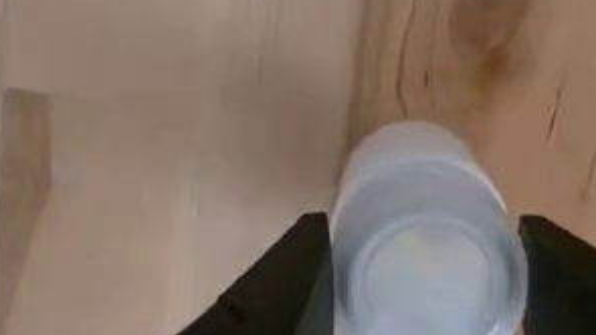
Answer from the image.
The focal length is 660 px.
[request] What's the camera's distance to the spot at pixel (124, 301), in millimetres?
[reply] It's 170 millimetres away.
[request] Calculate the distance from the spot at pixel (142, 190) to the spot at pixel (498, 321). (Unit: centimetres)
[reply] Roughly 10 centimetres.
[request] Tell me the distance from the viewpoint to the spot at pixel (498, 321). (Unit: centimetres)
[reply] Its depth is about 10 centimetres.
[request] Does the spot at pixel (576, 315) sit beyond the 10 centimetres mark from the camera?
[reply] no
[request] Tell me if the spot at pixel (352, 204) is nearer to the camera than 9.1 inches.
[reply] yes
